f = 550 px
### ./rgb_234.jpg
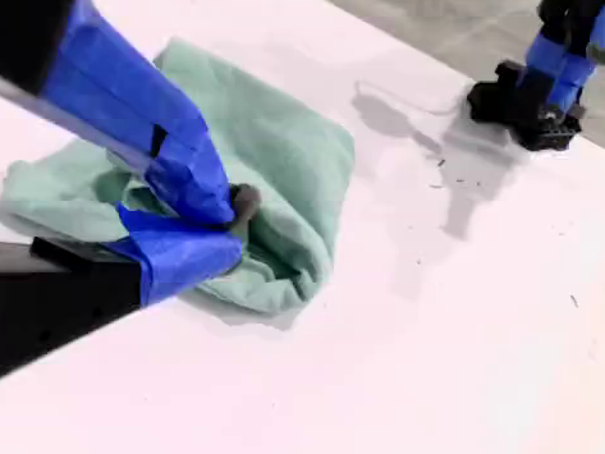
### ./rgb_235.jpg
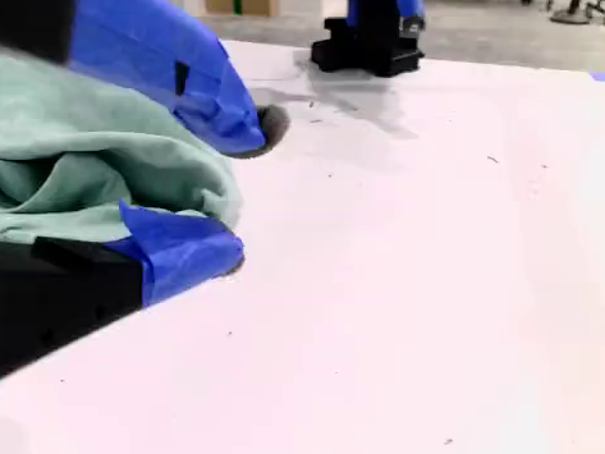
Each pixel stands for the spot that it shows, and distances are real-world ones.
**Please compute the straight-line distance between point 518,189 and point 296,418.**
4 inches

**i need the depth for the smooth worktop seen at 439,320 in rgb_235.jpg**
5 inches

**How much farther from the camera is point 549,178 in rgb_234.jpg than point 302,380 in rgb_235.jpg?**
4 inches

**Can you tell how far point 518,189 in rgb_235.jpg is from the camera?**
6 inches

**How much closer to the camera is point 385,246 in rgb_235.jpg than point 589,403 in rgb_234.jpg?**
1 inch

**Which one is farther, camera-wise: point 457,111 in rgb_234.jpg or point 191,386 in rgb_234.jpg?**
point 457,111 in rgb_234.jpg

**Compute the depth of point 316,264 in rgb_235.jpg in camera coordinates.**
5 inches

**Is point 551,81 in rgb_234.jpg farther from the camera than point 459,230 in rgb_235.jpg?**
yes

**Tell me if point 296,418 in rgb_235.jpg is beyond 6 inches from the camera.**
no

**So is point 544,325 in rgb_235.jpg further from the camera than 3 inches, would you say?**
yes

